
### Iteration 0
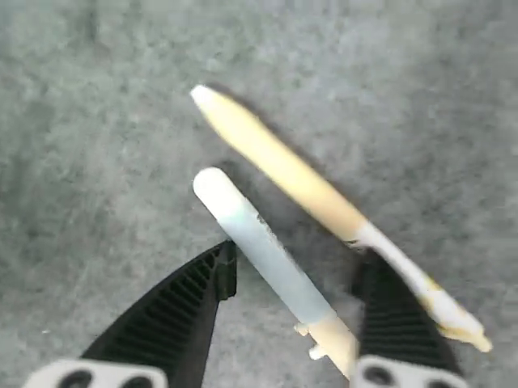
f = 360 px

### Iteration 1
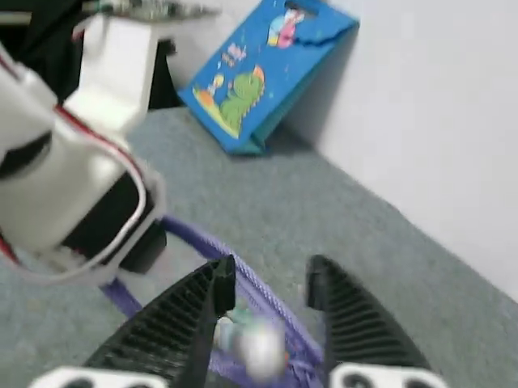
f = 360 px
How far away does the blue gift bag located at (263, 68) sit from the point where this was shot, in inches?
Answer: Judging by eye, the blue gift bag located at (263, 68) is 23.0 inches from the camera.
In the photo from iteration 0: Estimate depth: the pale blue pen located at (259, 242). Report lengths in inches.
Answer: The pale blue pen located at (259, 242) sits 4.7 inches from the camera.
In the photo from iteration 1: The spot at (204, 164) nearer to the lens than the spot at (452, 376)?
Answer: no
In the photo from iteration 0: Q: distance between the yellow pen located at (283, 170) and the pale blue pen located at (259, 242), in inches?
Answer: From the yellow pen located at (283, 170) to the pale blue pen located at (259, 242) it is 1.0 inches.
